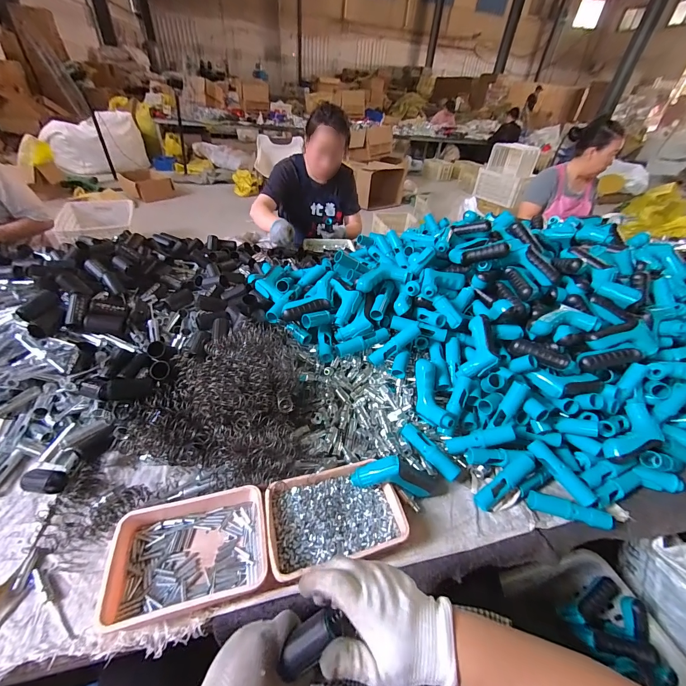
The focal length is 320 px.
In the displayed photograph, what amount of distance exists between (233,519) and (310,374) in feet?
0.95

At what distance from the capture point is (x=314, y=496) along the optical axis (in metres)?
0.52

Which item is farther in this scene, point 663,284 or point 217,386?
point 663,284

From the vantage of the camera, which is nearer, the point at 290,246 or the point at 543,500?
the point at 543,500

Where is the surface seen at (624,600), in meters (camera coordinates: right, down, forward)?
(0.600, 0.549, 0.678)

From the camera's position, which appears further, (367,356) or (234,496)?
(367,356)

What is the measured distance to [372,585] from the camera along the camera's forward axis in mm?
309

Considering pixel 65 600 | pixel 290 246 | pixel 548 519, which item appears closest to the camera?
pixel 65 600

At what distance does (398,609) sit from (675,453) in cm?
67.4

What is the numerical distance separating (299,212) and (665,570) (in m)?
1.63

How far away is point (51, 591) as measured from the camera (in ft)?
1.37

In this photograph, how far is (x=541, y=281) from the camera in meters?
0.73

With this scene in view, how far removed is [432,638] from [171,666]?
44.9cm

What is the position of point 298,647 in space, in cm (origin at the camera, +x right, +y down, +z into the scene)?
(-4.4, 29.7, 31.0)

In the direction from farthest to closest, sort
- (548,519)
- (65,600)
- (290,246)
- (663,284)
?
(290,246), (663,284), (548,519), (65,600)

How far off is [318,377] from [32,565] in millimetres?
495

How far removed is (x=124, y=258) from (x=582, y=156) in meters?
2.32

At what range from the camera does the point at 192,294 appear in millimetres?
794

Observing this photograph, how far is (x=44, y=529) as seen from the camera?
0.47m

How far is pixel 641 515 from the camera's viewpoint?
0.56 metres

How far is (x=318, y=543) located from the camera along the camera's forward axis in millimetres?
474

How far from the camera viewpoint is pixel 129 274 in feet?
2.59

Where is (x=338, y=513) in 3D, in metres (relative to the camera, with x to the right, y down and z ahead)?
(-0.008, 0.271, 0.507)
